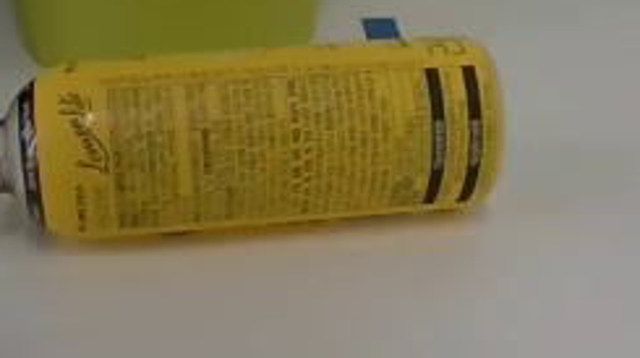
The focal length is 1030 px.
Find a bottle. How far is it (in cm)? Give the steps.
Pixel: (192, 142)
Edge pixels: (200, 56), (214, 228)
Span in pixels = √((214 - 200)² + (228 - 56)²) = 173 px
Actual span ≈ 6.0 cm
Depth = focal length × actual span / span in pixels = 1030 × 6.0 / 173 = 35.7 cm
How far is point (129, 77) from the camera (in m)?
0.348
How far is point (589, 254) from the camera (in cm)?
36.8
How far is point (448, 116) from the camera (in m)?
0.352
